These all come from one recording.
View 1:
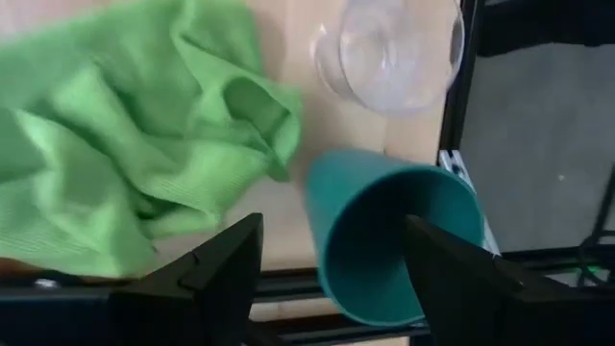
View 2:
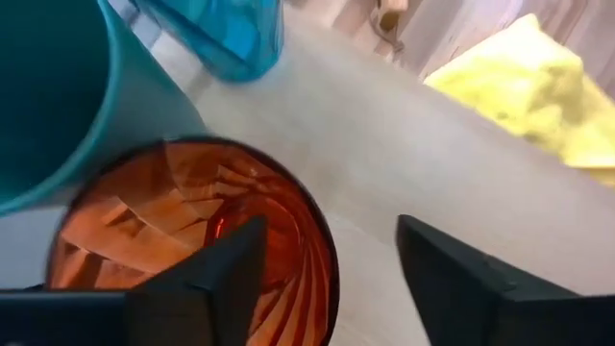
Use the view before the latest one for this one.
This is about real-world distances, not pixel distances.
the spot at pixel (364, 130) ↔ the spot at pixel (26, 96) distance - 24.0 cm
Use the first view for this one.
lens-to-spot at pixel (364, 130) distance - 27.1 cm
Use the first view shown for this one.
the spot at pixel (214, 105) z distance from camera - 20.3 cm
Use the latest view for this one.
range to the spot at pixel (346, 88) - 21.3 cm
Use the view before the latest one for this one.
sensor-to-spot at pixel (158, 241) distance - 24.5 cm
